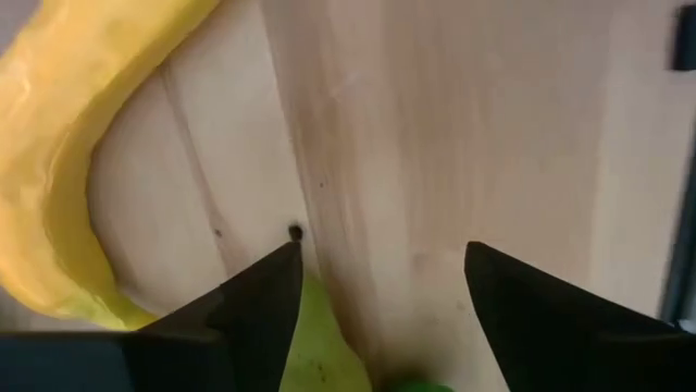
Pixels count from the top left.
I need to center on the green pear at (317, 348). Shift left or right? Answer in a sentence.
The green pear at (317, 348) lies to the gripper's left.
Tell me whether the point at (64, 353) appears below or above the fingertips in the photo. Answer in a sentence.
In the photo, the point at (64, 353) is below the fingertips.
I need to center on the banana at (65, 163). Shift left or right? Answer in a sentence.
The banana at (65, 163) lies to the gripper's left.
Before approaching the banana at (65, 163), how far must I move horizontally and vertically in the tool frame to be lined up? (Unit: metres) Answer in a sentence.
The sideways and vertical offset from the gripper's axis to the banana at (65, 163) is 0.116 m left and 0.024 m up.
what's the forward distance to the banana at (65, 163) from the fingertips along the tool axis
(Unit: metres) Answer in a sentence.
The fingertips would draw even with the banana at (65, 163) after a forward move of 0.029 m.
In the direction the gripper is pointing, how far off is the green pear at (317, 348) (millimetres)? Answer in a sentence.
For the fingertips to be even with the green pear at (317, 348), the arm must advance 23 mm.
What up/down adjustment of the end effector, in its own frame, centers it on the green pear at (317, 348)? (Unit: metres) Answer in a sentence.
The TCP, moving up or down in the tool frame to center on the green pear at (317, 348), needs to go 0.056 m down.
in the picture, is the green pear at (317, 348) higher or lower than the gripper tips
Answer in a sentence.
In the picture, the green pear at (317, 348) appears lower than the gripper tips.
